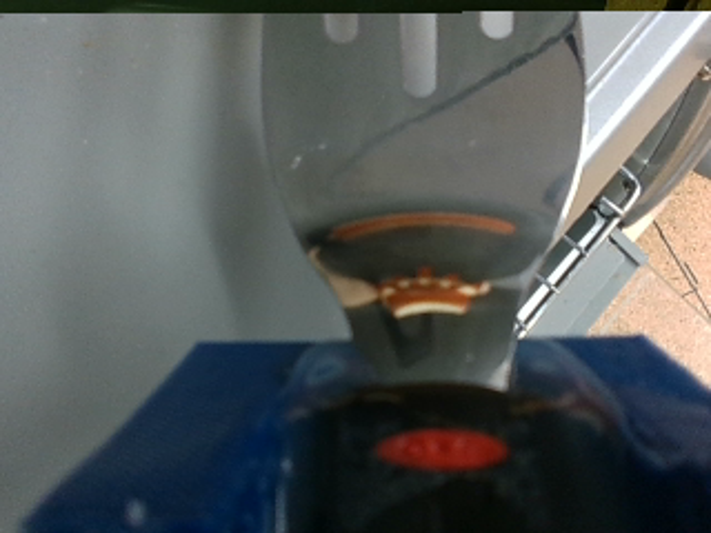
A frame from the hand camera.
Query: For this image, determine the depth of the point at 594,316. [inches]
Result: About 12.4 inches.
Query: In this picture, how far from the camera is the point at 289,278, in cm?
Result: The point at 289,278 sits about 13.0 centimeters away.
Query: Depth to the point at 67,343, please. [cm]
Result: I'd say 12.7 centimeters.
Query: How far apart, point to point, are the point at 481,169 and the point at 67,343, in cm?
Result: 8.3 centimeters
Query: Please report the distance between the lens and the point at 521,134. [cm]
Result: I'd estimate 9.4 centimeters.
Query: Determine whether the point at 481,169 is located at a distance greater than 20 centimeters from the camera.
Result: No
